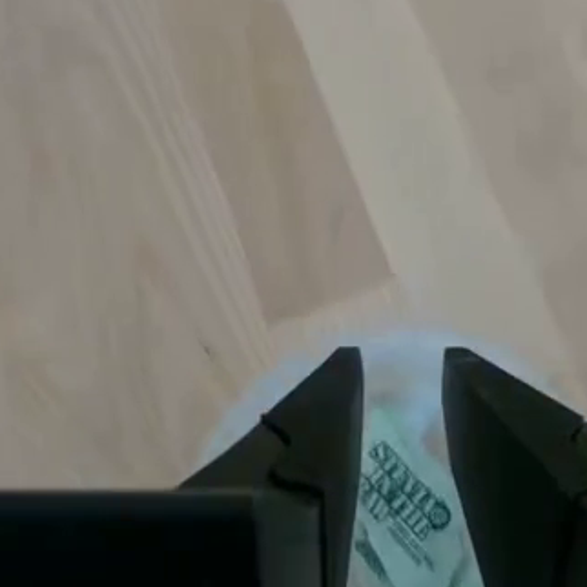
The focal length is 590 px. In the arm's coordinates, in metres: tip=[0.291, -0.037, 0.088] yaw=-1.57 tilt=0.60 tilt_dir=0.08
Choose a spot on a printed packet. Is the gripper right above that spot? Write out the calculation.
Printed packet: pixel (398, 493)
Going straight down, the gripper lands at: (388, 392)
Offset right in the picture ≈ 0.002 m
Offset up in the picture ≈ -0.032 m
Picture right, in the arm's axes = (cos(yaw), sin(yaw)) = (cos(-1.57), sin(-1.57)) = (0.001, -1.000)
Picture up, in the arm's axes = (-sin(yaw), cos(yaw)) = (1.000, 0.001)
Move = offset right · picture right + offset up · picture up = 0.002 · (0.001, -1.000) + (-0.032) · (1.000, 0.001) = (-0.032, -0.002) m
New position = tip + move = (0.291, -0.037) + (-0.032, -0.002) = (0.259, -0.039) m
Distance to move = √((-0.032)² + (-0.002)²) = 0.032 m
Lined up (within 0.02 m)? 0.032 ≥ 0.02, so no
